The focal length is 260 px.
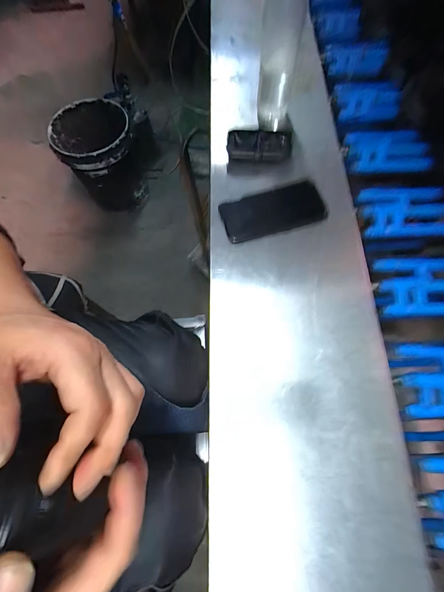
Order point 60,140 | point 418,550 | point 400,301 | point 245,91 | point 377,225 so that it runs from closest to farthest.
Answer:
1. point 418,550
2. point 400,301
3. point 377,225
4. point 245,91
5. point 60,140

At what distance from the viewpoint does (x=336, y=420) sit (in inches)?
12.79

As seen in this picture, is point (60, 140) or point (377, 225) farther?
point (60, 140)

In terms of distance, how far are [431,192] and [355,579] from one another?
0.59 metres

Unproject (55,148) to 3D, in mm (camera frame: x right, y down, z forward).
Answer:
(-618, -549, 983)

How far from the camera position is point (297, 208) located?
41.9 centimetres

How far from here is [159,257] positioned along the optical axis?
1256 mm

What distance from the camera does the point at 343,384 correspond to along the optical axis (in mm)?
337

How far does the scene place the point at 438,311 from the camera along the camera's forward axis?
40.7cm

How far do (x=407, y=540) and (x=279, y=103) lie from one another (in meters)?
0.64

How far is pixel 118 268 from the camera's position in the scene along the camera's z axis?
1282mm

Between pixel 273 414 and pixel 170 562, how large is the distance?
179mm

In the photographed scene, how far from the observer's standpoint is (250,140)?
18.18 inches

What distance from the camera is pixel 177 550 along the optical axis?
0.850ft

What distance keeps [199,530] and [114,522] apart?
0.17m

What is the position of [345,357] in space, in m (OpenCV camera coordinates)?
(0.163, 0.081, 0.350)

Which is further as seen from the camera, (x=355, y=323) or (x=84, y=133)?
(x=84, y=133)

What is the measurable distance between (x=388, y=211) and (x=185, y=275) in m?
0.87

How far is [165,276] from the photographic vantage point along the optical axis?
1238 millimetres

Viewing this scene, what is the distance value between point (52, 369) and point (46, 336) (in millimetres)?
21

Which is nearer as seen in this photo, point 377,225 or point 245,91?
point 377,225

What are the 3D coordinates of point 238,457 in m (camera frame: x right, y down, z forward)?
(0.020, 0.200, 0.328)

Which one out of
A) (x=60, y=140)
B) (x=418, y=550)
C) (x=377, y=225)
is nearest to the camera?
(x=418, y=550)
